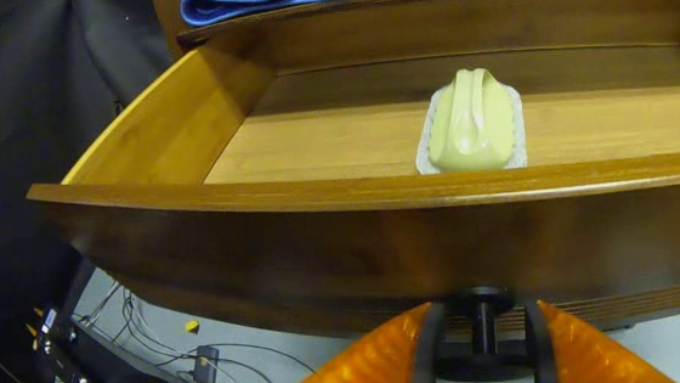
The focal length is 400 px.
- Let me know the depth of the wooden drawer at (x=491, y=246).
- Depth: 11.2 cm.
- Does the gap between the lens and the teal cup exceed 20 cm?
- I don't see the teal cup anywhere in the frame.
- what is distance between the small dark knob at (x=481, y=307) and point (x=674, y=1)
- They're about 40.8 cm apart.
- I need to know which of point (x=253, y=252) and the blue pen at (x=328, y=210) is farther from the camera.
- No blue pen in view, so I can't say.
